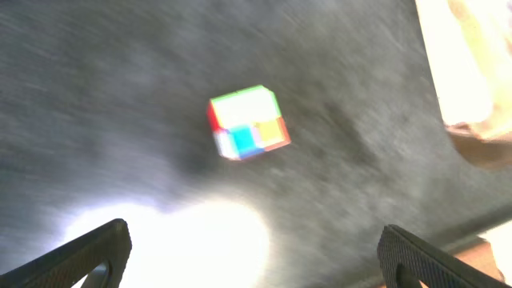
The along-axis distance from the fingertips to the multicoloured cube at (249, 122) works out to 0.139 metres.
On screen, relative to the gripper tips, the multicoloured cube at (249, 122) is higher.
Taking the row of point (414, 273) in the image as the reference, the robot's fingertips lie above it.
